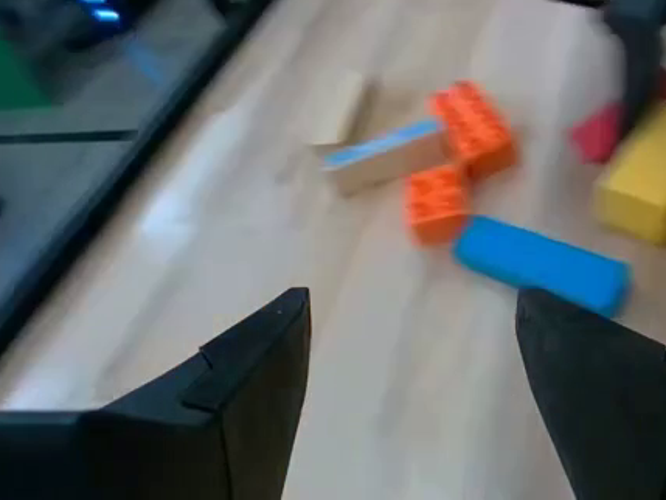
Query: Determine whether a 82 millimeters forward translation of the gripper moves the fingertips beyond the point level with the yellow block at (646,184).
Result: No.
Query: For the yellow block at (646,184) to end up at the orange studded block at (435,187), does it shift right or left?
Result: Left.
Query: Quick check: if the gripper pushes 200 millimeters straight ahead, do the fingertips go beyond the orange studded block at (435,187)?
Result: Yes.
